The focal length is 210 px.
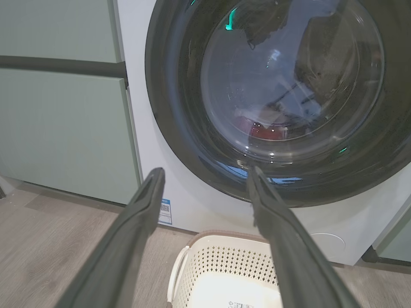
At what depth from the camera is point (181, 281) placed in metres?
0.451

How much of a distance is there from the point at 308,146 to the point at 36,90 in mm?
627

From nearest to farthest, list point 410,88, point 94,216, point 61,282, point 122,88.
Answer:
point 410,88 < point 122,88 < point 61,282 < point 94,216

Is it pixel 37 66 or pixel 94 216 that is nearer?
pixel 37 66

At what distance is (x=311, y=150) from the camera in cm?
41.8

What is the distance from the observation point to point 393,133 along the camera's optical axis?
326mm

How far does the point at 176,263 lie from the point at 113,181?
30.7 cm

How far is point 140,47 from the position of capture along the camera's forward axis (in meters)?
0.372

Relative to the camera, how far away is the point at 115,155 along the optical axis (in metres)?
0.548

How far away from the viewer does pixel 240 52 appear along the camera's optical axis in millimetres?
362

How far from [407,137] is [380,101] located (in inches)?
2.90

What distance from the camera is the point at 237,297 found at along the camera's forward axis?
1.695 ft

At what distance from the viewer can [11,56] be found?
1.519ft

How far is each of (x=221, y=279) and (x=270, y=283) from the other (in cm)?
12.4

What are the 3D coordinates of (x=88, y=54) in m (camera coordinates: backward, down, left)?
(-0.405, -0.195, 0.228)

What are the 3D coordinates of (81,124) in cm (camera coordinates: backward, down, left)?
(-51.7, -7.2, 30.3)

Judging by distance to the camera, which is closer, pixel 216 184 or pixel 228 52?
pixel 228 52

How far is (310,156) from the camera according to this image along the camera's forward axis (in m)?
0.413

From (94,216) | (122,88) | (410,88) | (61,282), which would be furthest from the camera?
(94,216)

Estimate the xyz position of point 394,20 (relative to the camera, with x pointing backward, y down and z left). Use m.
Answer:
(-0.260, -0.180, -0.255)

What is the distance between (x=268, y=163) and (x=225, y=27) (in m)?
0.273

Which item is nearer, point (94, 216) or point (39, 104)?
point (39, 104)

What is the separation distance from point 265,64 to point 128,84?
273 millimetres
